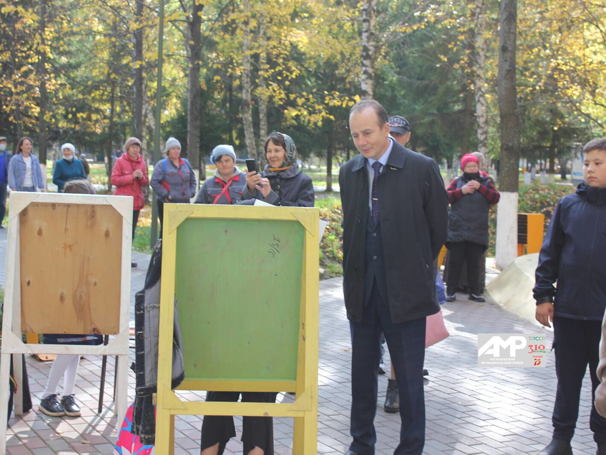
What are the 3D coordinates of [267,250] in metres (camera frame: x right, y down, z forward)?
(-0.16, 0.10, 3.10)

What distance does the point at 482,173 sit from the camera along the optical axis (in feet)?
30.7

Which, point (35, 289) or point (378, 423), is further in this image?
point (378, 423)

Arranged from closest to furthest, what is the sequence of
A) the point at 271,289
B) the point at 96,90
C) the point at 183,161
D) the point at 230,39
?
1. the point at 271,289
2. the point at 183,161
3. the point at 230,39
4. the point at 96,90

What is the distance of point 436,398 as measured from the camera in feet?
18.0

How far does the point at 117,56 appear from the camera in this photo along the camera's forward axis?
97.5 ft

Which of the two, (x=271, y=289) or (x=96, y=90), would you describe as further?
(x=96, y=90)

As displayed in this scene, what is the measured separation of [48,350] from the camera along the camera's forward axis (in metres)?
4.11

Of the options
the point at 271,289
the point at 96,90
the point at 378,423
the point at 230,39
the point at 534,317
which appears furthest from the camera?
the point at 96,90

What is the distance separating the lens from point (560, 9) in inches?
647

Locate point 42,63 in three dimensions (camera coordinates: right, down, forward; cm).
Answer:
(-1003, -632, 2686)

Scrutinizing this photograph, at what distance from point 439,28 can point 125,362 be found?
95.3ft

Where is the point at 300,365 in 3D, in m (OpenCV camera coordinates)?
(-0.01, 0.64, 3.23)

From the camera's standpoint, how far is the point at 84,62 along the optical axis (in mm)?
28923

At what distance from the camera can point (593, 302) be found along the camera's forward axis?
13.4 ft

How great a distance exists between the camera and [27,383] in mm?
4775

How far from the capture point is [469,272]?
31.5 ft

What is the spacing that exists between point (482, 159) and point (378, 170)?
20.3 feet

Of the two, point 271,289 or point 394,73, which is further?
point 394,73

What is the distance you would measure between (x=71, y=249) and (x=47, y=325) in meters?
0.50

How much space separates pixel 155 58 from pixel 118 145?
1941 cm

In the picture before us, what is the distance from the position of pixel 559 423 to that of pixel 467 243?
5.32m

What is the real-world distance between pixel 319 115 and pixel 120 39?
881 centimetres
